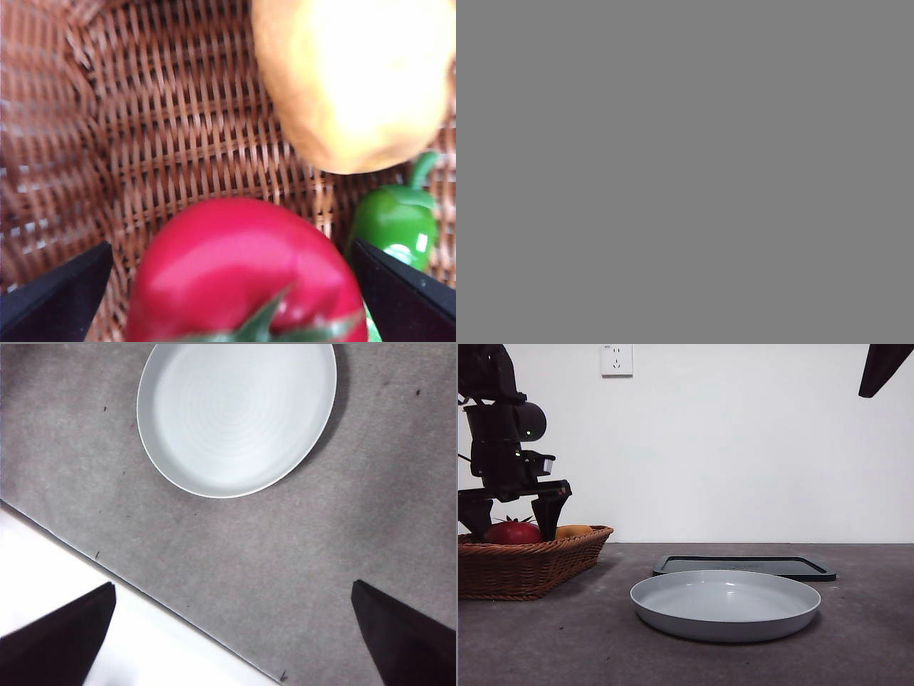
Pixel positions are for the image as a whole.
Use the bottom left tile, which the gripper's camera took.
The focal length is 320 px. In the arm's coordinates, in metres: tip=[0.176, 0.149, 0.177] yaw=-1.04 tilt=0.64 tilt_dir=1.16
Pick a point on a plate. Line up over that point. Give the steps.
Plate: at (235, 415)
Spot straight below the gripper: (309, 574)
Offset right in the image ≈ -0.061 m
Offset up in the image ≈ 0.143 m
Image right, in the arm's axes = (cos(yaw), sin(yaw)) = (cos(-1.04), sin(-1.04)) = (0.506, -0.862)
Image up, in the arm's axes = (-sin(yaw), cos(yaw)) = (0.862, 0.506)
Move = offset right × image right + offset up × image up = -0.061 × (0.506, -0.862) + 0.143 × (0.862, 0.506) = (0.092, 0.125) m
New position = tip + move = (0.176, 0.149) + (0.092, 0.125) = (0.268, 0.274) m
Length of the move = √(0.092² + 0.125²) = 0.155 m
Already lined up (within 0.02 m)? 0.155 ≥ 0.02, so no
